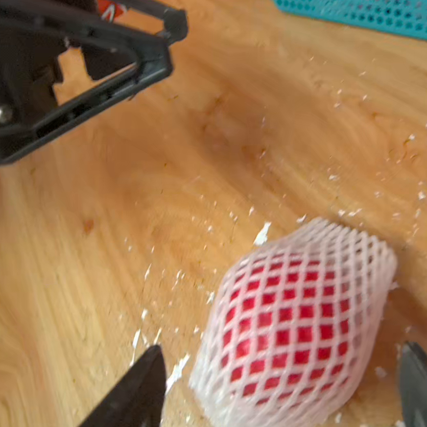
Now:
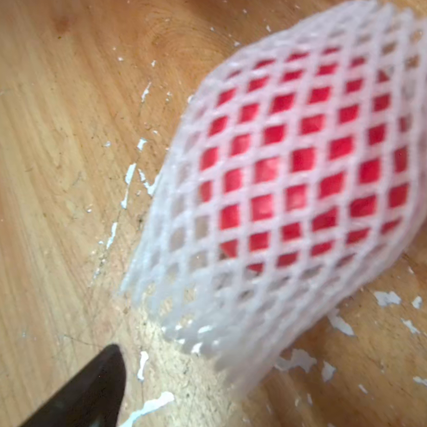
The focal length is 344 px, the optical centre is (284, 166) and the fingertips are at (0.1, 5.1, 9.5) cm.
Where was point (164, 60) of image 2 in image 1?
[160, 245]
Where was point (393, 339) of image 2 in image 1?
out of view
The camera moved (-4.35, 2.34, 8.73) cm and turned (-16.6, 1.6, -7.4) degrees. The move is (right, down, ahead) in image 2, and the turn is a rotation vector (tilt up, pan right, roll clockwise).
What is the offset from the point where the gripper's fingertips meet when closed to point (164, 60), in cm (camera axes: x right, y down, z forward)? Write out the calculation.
Match in image 1: (160, 245)
Lens distortion: small, but non-square pixels can throw off triangulation
Estimated depth: about 20.8 cm
Right of the camera: about -7.3 cm
Down from the camera: about -6.0 cm
From the fingertips = (right, down, depth) - fingertips = (-7.3, -6.0, 20.8) - (0.1, 5.1, 9.5) = (-7.4, -11.1, 11.3) cm
Between the fingers? no
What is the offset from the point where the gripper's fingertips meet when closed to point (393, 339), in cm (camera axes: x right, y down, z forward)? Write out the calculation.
Match in image 1: out of view, so can't triangulate
Estimated depth: about 13.8 cm
Right of the camera: about 4.4 cm
Down from the camera: about 6.5 cm
From the fingertips = (right, down, depth) - fingertips = (4.4, 6.5, 13.8) - (0.1, 5.1, 9.5) = (4.3, 1.4, 4.3) cm
Between the fingers? no
